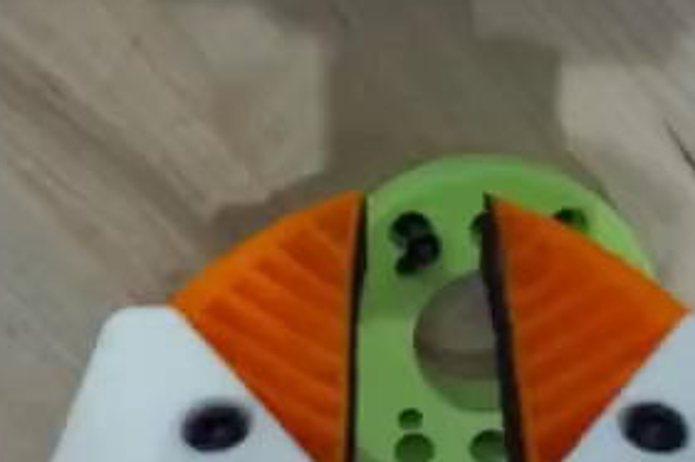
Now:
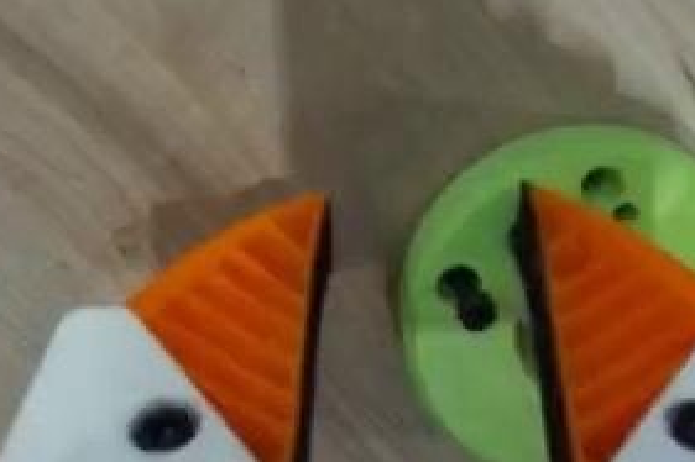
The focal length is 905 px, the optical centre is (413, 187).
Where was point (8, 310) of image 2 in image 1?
[68, 351]
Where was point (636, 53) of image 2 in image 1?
[628, 118]
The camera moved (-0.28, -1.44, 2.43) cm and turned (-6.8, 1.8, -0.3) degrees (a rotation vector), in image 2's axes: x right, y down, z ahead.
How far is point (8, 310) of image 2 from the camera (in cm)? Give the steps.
Same point in image 1: (68, 351)
Lens distortion: small
Corrected for the turn = (68, 351) rotated by (6.8, -1.8, 0.3) degrees = (40, 241)
Parallax in y = 241 - 310 = -69 px
Pixels from centre = 241 - 187 = 54 px
Depth = (focal length * move down - pixels from centre * move ahead) / parallax = (905 * (-1.44) - 54 * 2.43) / (-69) = (-1303.2 - 131.22) / (-69) = -1434.42 / (-69) = 20.8 cm
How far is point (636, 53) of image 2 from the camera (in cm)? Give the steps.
Same point in image 1: (628, 118)
Lens distortion: small
Corrected for the turn = (628, 118) rotated by (6.8, -1.8, 0.3) degrees = (602, 10)
Parallax in y = 10 - 53 = -43 px
Pixels from centre = 10 - 187 = -177 px
Depth = (focal length * move down - pixels from centre * move ahead) / parallax = (905 * (-1.44) - (-177) * 2.43) / (-43) = (-1303.2 - (-430.11)) / (-43) = -873.09 / (-43) = 20.3 cm
